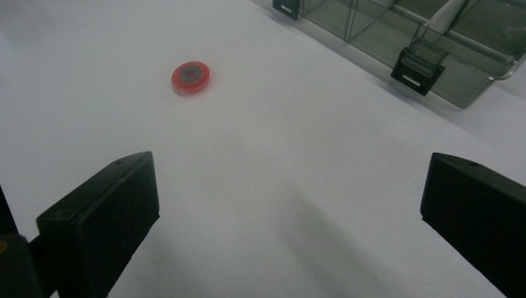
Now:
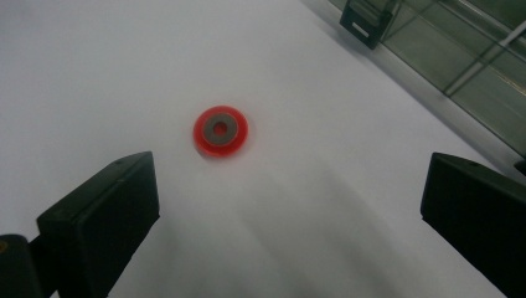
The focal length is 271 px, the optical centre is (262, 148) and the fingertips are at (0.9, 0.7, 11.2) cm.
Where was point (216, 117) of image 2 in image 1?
[187, 68]
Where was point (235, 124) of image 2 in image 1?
[200, 70]
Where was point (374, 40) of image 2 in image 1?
[294, 14]
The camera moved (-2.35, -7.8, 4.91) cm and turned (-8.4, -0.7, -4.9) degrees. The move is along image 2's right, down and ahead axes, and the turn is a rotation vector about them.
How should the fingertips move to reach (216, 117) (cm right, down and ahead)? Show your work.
In image 1: (187, 68)
Lens distortion: small
Without the rotation = (187, 68) rotated by (8.4, 0.7, 4.9) degrees = (196, 16)
Disparity in y = 16 − 117 = -101 px
Pixels from centre = 16 − 148 = -132 px
Depth = (focal length × move down − pixels from centre × move ahead) ÷ disparity = (271 × (-7.8) − (-132) × 4.91) ÷ (-101) = (-2113.8 − (-648.12)) ÷ (-101) = -1465.68 ÷ (-101) = 14.5 cm
Right of the camera = (x − centre x) × depth ÷ focal length = (216 − 262) × 14.5 ÷ 271 = -2.5 cm
Down from the camera = (y − centre y) × depth ÷ focal length = (117 − 148) × 14.5 ÷ 271 = -1.7 cm
Offset = (right, down, depth) − fingertips = (-2.5, -1.7, 14.5) − (0.9, 0.7, 11.2) = (-3.4, -2.4, 3.3) cm
Between the fingers? no
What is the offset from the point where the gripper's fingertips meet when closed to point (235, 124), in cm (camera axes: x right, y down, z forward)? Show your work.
In image 1: (200, 70)
Lens distortion: small
Without the rotation = (200, 70) rotated by (8.4, 0.7, 4.9) degrees = (209, 20)
Disparity in y = 20 − 124 = -104 px
Pixels from centre = 20 − 148 = -128 px
Depth = (focal length × move down − pixels from centre × move ahead) ÷ disparity = (271 × (-7.8) − (-128) × 4.91) ÷ (-104) = (-2113.8 − (-628.48)) ÷ (-104) = -1485.32 ÷ (-104) = 14.3 cm
Right of the camera = (x − centre x) × depth ÷ focal length = (235 − 262) × 14.3 ÷ 271 = -1.4 cm
Down from the camera = (y − centre y) × depth ÷ focal length = (124 − 148) × 14.3 ÷ 271 = -1.3 cm
Offset = (right, down, depth) − fingertips = (-1.4, -1.3, 14.3) − (0.9, 0.7, 11.2) = (-2.3, -2.0, 3.1) cm
Between the fingers? no
